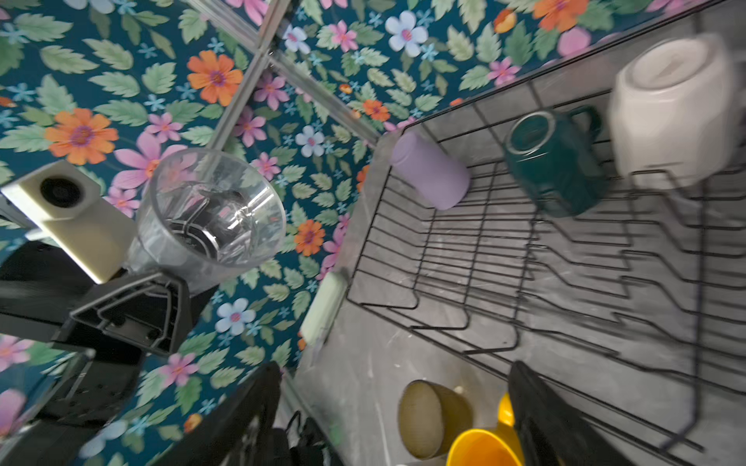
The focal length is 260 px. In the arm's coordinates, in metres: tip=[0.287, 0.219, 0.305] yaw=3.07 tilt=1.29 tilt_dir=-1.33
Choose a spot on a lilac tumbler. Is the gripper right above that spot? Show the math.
Lilac tumbler: pixel (431, 172)
Where the gripper would land: (612, 420)
Error right in the picture ≈ -0.078 m
Error up in the picture ≈ 0.307 m
Picture right, in the arm's axes = (cos(yaw), sin(yaw)) = (cos(3.07), sin(3.07)) = (-0.997, 0.072)
Picture up, in the arm's axes = (-sin(yaw), cos(yaw)) = (-0.072, -0.997)
Move = error right × picture right + error up × picture up = -0.078 × (-0.997, 0.072) + 0.307 × (-0.072, -0.997) = (0.056, -0.312) m
New position = tip + move = (0.287, 0.219) + (0.056, -0.312) = (0.343, -0.093) m
Distance to move = √(0.056² + (-0.312)²) = 0.317 m
Lined up (within 0.02 m)? 0.317 ≥ 0.02, so no
